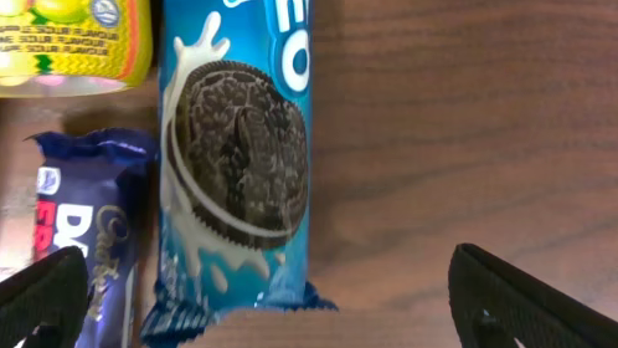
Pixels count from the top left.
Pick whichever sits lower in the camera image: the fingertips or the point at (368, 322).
the point at (368, 322)

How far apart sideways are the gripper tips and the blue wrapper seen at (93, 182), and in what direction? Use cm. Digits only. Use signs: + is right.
-5.0

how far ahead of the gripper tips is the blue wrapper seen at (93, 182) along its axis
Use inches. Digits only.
1.2

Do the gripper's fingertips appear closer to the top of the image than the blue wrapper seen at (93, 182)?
no

